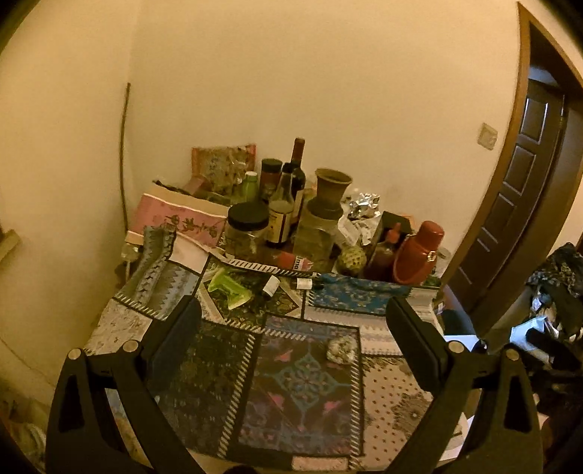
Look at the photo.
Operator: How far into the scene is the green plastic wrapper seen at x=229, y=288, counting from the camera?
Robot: 46.9 cm
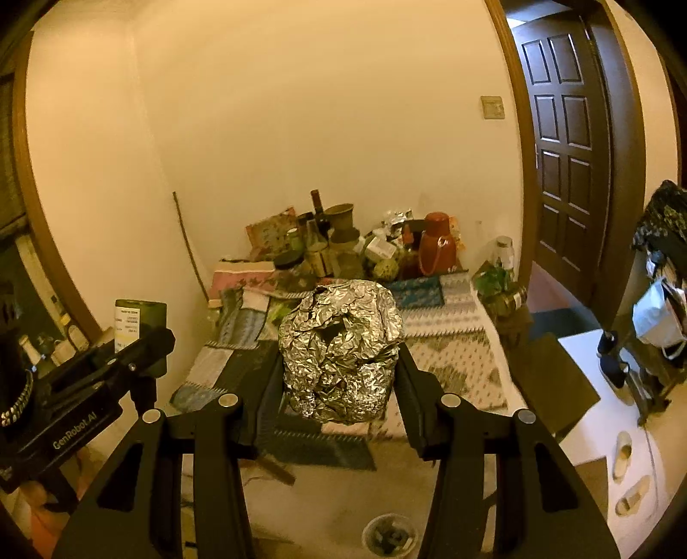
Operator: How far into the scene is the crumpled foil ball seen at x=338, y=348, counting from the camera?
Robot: 9.6 cm
